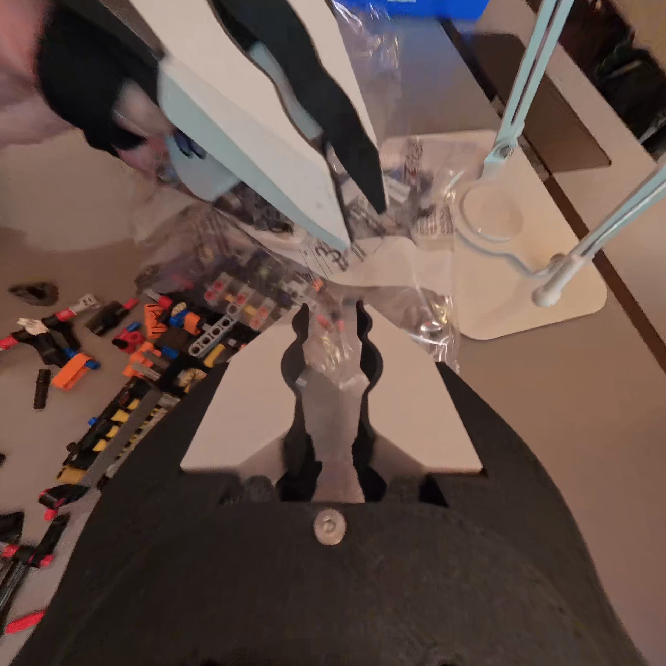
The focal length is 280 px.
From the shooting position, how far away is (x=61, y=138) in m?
0.238

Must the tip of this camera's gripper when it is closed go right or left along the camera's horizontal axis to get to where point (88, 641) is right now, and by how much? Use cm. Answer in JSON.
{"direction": "left", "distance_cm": 3.3}

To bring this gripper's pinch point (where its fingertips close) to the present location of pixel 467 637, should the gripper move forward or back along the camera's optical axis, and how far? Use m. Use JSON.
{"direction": "back", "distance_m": 0.114}

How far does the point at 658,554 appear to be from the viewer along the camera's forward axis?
19.1cm

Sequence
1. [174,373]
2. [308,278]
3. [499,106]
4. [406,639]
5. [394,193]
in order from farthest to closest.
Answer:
1. [499,106]
2. [394,193]
3. [308,278]
4. [174,373]
5. [406,639]

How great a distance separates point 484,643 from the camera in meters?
0.038

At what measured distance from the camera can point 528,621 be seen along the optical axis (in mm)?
40

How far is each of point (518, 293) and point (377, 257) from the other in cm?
14.0

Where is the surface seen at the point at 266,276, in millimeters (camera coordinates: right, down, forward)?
(-44, -37, 184)

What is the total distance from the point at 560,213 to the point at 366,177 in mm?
287

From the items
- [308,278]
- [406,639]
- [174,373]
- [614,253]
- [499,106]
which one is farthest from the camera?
[499,106]

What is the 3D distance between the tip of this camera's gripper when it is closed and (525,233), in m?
0.231

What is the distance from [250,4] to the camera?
89mm

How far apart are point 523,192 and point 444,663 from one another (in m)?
0.362

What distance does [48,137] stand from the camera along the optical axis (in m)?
0.128

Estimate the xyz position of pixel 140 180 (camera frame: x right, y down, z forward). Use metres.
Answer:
(-0.144, -0.114, 0.209)

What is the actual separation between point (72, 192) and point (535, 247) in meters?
0.403

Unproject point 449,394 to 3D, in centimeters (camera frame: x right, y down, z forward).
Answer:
(3.4, 1.8, 8.2)

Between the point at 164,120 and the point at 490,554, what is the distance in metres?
0.137

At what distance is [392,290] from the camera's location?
0.634 feet

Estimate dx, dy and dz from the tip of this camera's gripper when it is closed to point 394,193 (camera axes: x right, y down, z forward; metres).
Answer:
(0.055, -0.110, 0.097)

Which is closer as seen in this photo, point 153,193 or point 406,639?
point 406,639

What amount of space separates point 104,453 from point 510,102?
38.7cm

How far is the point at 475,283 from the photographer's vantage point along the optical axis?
0.800 feet

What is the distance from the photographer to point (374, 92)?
1.036ft

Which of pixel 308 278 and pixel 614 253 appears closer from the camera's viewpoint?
pixel 308 278
